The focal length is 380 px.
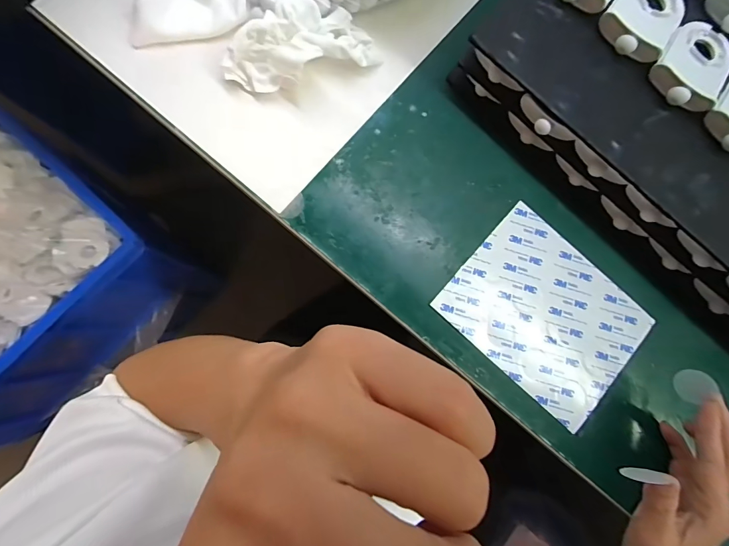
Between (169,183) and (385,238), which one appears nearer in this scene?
(385,238)

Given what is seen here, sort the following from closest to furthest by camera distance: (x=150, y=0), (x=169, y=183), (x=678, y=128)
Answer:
(x=678, y=128)
(x=150, y=0)
(x=169, y=183)

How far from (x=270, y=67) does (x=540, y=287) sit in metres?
0.314

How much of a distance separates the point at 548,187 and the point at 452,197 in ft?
0.322

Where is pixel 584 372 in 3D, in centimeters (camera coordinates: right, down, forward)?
(20.4, 9.2, 34.0)

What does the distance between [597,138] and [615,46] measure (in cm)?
8.1

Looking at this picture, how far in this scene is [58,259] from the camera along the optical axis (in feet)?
1.996

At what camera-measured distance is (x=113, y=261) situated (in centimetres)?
62.5

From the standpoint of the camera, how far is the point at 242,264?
3.694 feet

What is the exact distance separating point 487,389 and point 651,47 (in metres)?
0.319

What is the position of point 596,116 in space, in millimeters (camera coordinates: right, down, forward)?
(194, -130, 313)

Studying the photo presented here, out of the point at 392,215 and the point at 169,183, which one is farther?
the point at 169,183

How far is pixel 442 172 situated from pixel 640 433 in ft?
0.993

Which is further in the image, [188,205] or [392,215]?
[188,205]

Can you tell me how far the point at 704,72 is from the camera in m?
0.324

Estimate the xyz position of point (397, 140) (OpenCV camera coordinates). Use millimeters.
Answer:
(32, -125, 360)

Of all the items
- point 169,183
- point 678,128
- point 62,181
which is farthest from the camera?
point 169,183

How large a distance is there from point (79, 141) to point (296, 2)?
0.893m

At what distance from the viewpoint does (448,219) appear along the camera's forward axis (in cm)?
35.7

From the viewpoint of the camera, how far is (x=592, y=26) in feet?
1.072

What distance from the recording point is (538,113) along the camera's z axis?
329 millimetres

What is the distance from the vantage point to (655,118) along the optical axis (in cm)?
31.2

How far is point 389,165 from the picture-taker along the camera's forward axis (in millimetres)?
355
